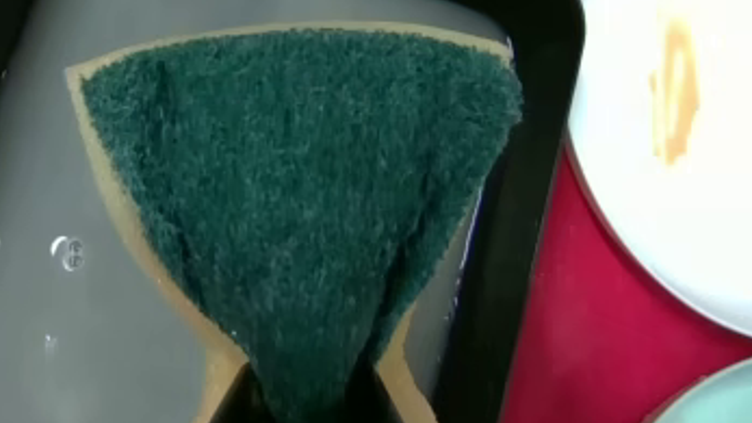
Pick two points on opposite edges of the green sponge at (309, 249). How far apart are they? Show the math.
Physical size ≈ 4.4 cm
Edge pixels: (201, 308), (501, 147)
Size in pixels = √((501 − 201)² + (308 − 147)²) = 340 px
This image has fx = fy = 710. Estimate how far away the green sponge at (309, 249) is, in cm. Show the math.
Depth = focal length × physical size / size in pixels = 710 × 4.4 / 340 = 9.2 cm
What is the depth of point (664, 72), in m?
0.274
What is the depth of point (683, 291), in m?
0.258
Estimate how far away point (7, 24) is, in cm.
23.0
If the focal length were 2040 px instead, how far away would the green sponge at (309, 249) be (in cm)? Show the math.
Depth = focal length × physical size / size in pixels = 2040 × 4.4 / 340 = 26.4 cm
